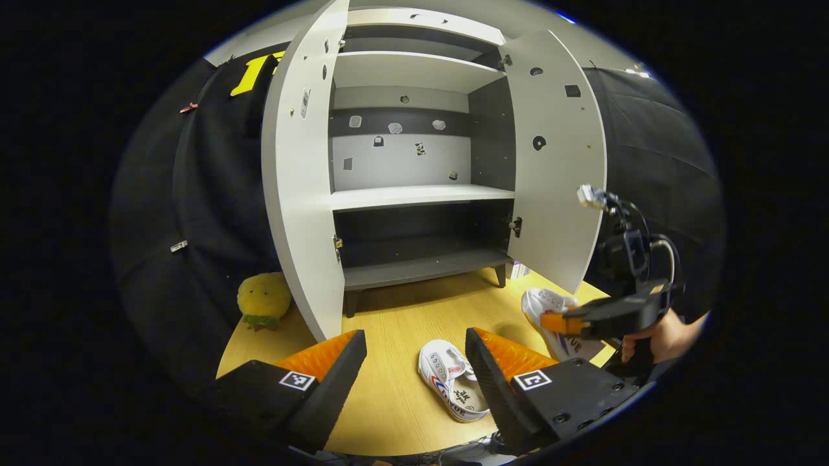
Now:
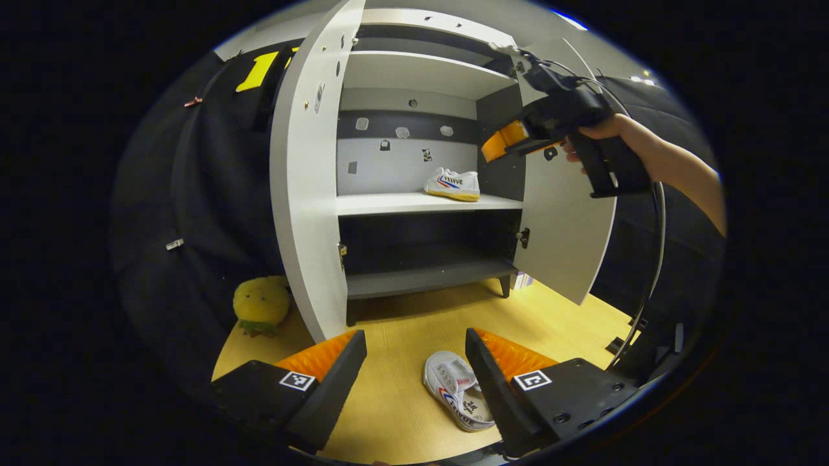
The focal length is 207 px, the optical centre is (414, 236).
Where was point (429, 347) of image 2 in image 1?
[424, 336]
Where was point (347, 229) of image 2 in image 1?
[342, 223]
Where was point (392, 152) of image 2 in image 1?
[385, 147]
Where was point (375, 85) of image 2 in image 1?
[366, 83]
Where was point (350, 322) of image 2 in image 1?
[347, 313]
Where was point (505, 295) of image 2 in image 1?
[501, 285]
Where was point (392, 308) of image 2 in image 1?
[389, 299]
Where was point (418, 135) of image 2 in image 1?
[411, 130]
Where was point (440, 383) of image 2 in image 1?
[432, 371]
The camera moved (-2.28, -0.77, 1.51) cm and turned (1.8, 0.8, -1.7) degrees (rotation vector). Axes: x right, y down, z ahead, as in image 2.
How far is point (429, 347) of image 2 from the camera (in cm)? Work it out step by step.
Match in image 1: (424, 336)
Lens distortion: too large to triangulate
Depth by eye ≈ 39.7 cm
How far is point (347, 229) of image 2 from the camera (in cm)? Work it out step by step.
Match in image 1: (342, 223)
Lens distortion: small
Without the rotation = (342, 223) rotated by (-1.8, -0.8, 1.7) degrees = (339, 227)
Disparity in x = 339 - 347 = -8 px, too small to triangulate
Depth by eye ≈ 62.3 cm
